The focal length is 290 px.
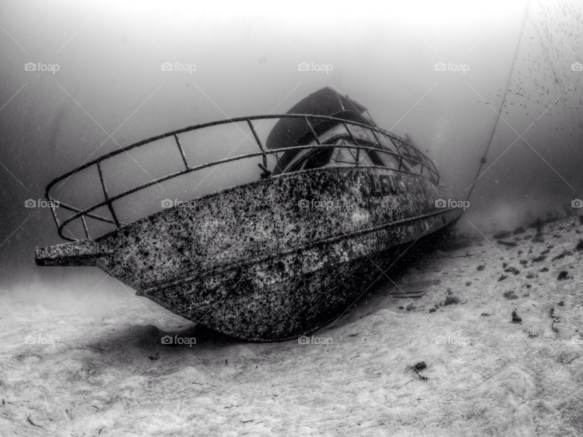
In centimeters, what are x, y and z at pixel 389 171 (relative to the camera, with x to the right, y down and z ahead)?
(189, -90, 550)

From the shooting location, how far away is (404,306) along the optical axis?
14.7 feet

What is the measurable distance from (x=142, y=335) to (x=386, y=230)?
13.2 feet

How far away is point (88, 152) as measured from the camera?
4860cm

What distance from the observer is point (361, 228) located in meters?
4.49

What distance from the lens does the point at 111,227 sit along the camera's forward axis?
1231 inches

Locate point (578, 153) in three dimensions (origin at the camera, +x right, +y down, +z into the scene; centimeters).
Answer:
(1833, -413, 1787)

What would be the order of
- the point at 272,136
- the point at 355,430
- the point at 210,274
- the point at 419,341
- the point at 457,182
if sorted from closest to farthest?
1. the point at 355,430
2. the point at 419,341
3. the point at 210,274
4. the point at 272,136
5. the point at 457,182

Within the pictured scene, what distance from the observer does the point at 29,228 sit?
3227 centimetres

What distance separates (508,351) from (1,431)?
4.03 m

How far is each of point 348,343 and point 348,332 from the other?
1.08ft

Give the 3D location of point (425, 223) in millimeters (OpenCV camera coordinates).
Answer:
(2838, 105, 6040)

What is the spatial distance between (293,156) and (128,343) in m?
5.88

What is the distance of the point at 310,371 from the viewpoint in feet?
10.1

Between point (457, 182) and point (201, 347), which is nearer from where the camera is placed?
point (201, 347)

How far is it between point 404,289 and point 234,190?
3556 millimetres

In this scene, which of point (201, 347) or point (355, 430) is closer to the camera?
point (355, 430)

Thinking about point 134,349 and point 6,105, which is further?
point 6,105

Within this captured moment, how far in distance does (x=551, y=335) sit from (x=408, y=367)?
1.34 m

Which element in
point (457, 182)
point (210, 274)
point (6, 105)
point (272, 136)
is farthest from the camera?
point (6, 105)

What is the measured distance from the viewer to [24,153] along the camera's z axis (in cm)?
3553

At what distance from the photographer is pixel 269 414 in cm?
237

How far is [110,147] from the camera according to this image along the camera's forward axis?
58.4 metres
